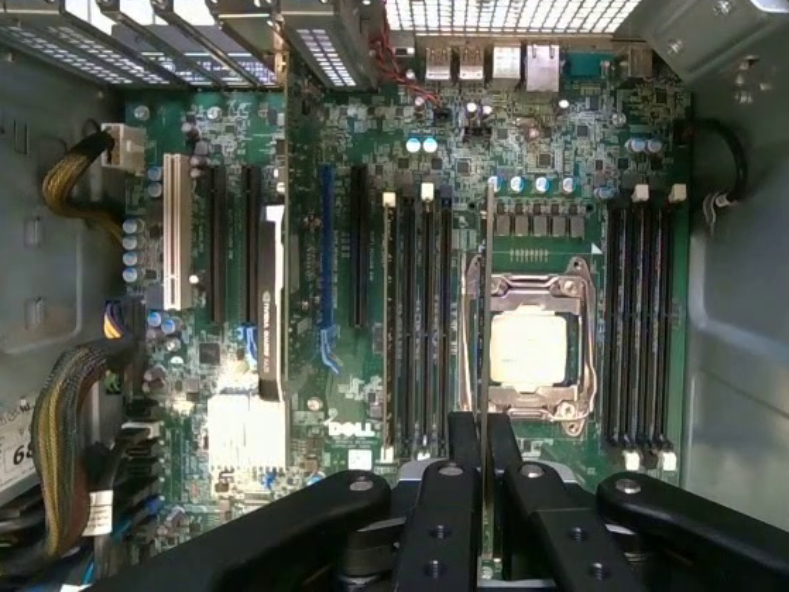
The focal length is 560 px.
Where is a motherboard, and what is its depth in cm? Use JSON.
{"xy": [322, 242], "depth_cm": 31.3}
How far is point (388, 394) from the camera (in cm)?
30.4
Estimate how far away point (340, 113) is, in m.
0.314
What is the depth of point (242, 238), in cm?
31.2
